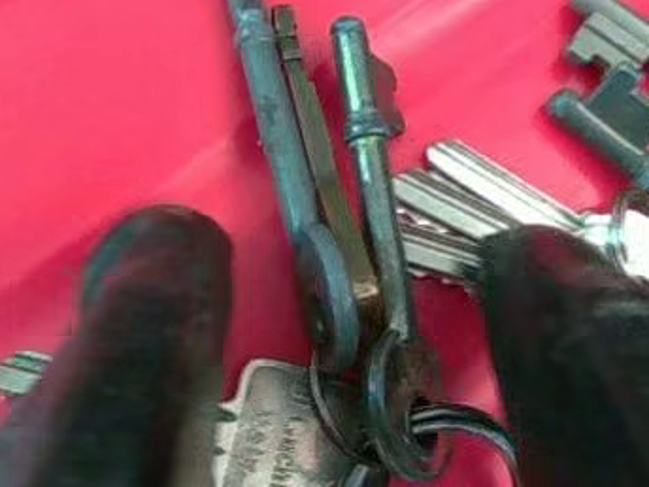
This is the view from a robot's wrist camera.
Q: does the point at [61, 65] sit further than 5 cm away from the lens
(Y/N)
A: Y.
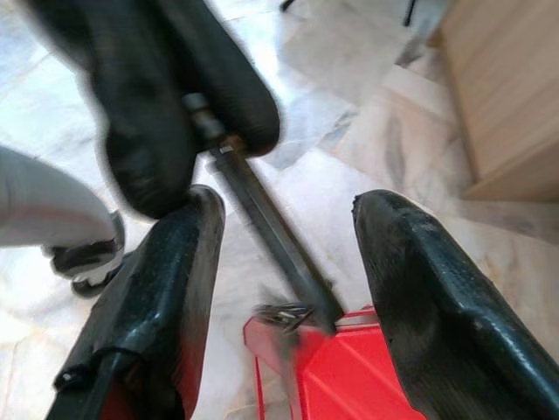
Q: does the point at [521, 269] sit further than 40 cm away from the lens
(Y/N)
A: Y.
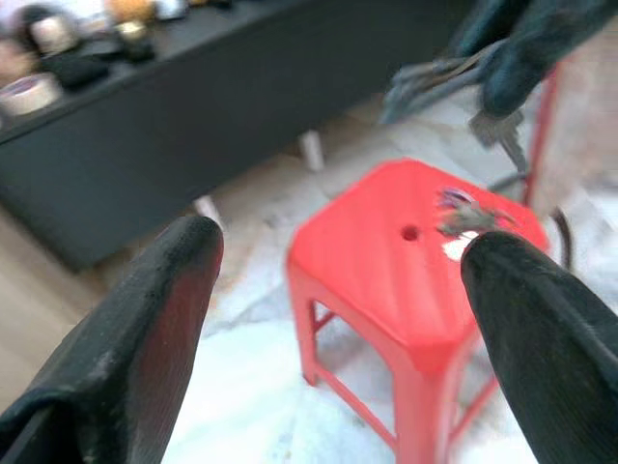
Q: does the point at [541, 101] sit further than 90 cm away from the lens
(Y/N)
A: N.
